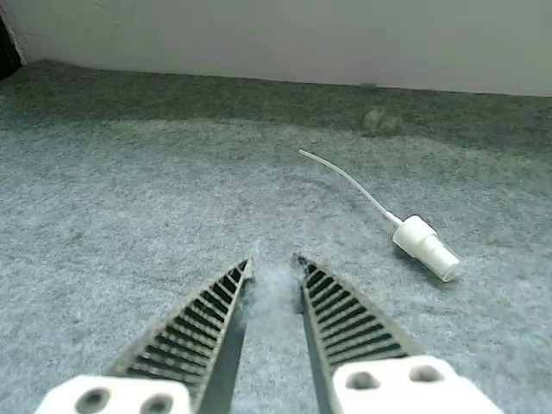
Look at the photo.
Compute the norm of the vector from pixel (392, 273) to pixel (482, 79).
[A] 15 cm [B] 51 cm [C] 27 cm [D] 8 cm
[C] 27 cm
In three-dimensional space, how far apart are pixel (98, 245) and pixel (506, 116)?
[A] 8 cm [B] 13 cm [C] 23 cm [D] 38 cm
[D] 38 cm
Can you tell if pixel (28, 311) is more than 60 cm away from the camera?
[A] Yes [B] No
[B] No
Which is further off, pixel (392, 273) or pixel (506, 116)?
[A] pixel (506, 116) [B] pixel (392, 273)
[A] pixel (506, 116)
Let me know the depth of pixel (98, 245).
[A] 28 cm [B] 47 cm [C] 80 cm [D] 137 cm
[A] 28 cm
